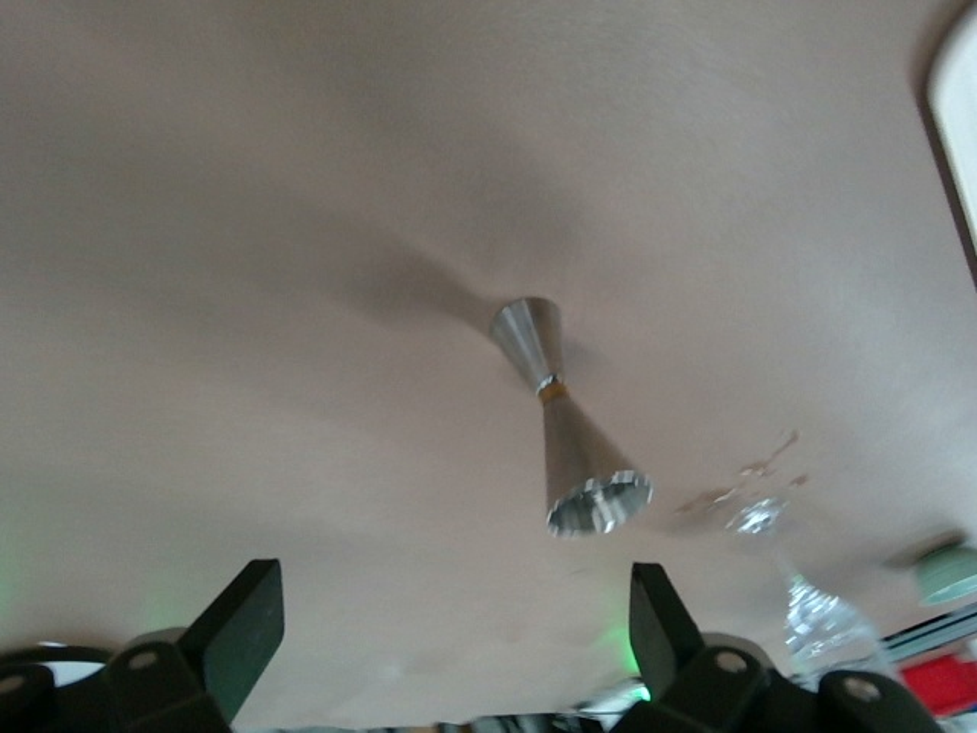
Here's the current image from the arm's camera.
Tell me which way, left or right, the TCP should go for the small silver cone-shaped metal cup at x=524, y=329. Answer in a sentence.
To reach the small silver cone-shaped metal cup at x=524, y=329, the hand has to go right.
Looking at this wrist-camera photo, should the end effector go up or down to be pointed right at the small silver cone-shaped metal cup at x=524, y=329? Answer in a sentence.
In the camera picture, the jaws need to travel toward the small silver cone-shaped metal cup at x=524, y=329 by going up.
Quick one: depth of the small silver cone-shaped metal cup at x=524, y=329? Answer in a sentence.
From the look of it, the small silver cone-shaped metal cup at x=524, y=329 is 12.4 inches from the camera.
